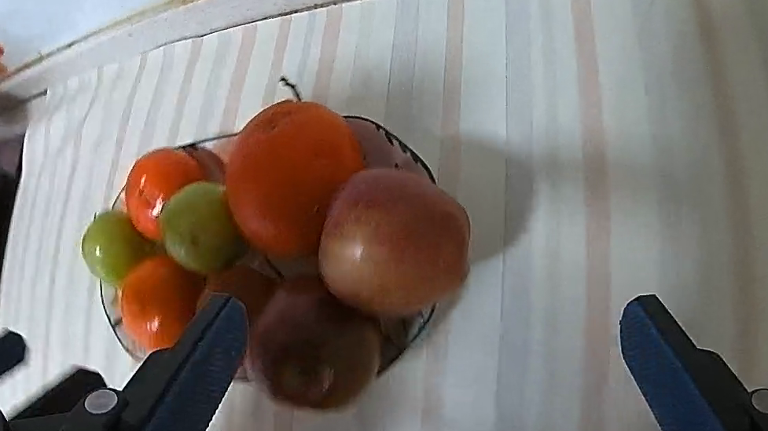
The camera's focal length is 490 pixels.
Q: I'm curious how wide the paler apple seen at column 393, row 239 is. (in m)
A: roughly 0.062 m
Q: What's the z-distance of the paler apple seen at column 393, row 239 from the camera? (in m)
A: Somewhere near 0.189 m.
